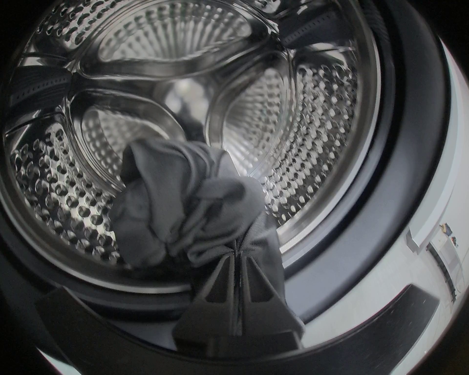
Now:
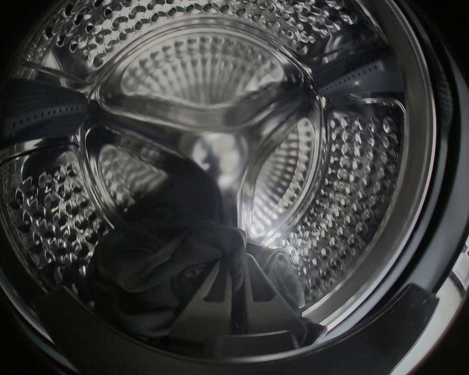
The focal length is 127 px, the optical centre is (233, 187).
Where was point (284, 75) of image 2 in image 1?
[250, 30]
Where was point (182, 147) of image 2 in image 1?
[156, 95]
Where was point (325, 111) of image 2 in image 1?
[294, 61]
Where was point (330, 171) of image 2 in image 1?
[301, 116]
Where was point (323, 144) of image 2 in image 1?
[294, 92]
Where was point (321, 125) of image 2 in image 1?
[291, 74]
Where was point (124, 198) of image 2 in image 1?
[108, 153]
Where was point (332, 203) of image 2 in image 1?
[302, 146]
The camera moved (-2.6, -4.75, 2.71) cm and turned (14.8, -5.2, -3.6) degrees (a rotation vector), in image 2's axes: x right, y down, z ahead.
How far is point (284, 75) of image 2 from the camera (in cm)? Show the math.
Same point in image 1: (250, 30)
Lens distortion: too large to triangulate
Estimated depth ≈ 17.1 cm
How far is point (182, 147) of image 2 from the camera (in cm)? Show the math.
Same point in image 1: (156, 95)
Lens distortion: too large to triangulate
Estimated depth ≈ 16.4 cm
